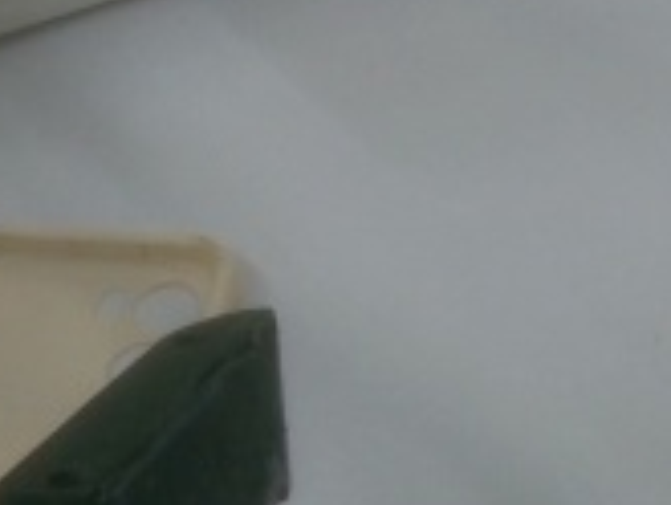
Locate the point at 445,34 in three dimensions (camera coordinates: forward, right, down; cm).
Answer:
(33.9, 4.2, -8.3)

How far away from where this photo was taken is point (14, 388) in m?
0.245

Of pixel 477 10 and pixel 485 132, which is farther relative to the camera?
pixel 477 10

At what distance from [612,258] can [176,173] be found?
0.456 feet

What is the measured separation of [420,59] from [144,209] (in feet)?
0.371

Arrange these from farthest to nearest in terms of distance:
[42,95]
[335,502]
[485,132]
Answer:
[42,95]
[485,132]
[335,502]

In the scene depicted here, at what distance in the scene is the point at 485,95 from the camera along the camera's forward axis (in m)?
0.313

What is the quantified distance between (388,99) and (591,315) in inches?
4.51

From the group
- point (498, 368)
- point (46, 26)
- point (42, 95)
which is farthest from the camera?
point (46, 26)

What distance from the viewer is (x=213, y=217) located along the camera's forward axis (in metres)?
0.282

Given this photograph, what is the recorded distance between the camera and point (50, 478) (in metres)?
0.071

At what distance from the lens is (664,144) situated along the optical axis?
11.30 inches

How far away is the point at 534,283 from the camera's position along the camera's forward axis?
25.1 centimetres

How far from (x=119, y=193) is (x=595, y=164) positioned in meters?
0.149

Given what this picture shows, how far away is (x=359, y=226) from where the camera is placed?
0.274m

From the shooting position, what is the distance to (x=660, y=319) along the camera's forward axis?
0.237 m

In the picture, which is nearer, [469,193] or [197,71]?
[469,193]

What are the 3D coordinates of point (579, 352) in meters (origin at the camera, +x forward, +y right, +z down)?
(0.233, 0.066, 0.027)

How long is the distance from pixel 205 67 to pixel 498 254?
0.136 metres

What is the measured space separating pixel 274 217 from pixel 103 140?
0.224 ft

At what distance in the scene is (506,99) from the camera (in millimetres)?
310

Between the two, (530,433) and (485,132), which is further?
(485,132)

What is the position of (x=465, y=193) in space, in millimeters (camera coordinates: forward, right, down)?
(280, 42, -19)
